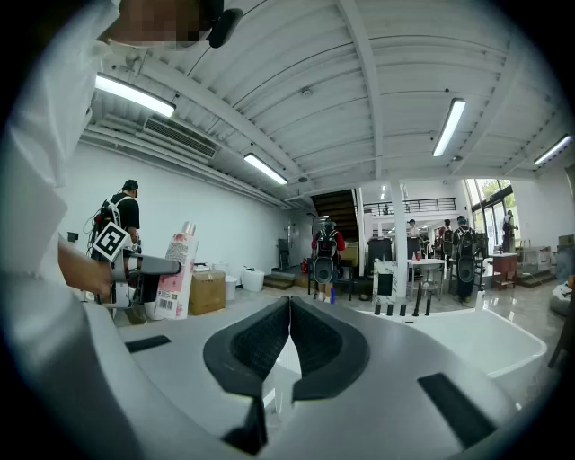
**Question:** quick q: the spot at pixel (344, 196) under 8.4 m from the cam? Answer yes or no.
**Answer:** yes

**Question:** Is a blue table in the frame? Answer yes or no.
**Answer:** no

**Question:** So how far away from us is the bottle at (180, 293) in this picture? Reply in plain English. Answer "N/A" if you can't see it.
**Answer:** Depth: 0.2 m.

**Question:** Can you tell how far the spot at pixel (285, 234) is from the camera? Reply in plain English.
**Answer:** I'd estimate 5.3 m.

